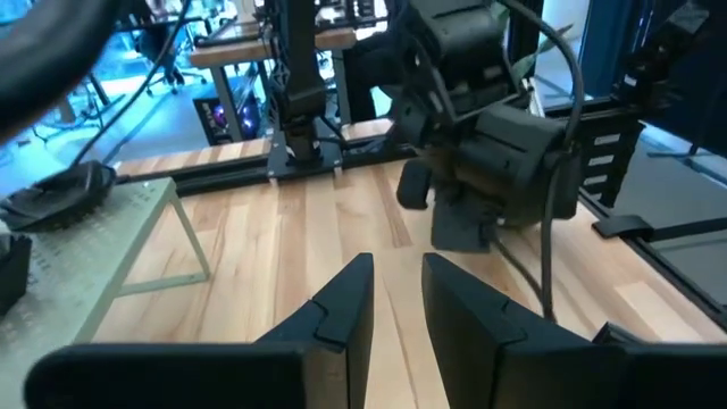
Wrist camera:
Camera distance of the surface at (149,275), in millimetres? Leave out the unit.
459

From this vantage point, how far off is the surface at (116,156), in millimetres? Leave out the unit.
2885

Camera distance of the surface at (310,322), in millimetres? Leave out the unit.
65

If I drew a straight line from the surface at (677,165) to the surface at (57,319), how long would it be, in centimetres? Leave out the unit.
252.9

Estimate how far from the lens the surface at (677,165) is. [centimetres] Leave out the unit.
193.0

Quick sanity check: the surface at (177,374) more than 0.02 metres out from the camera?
Yes

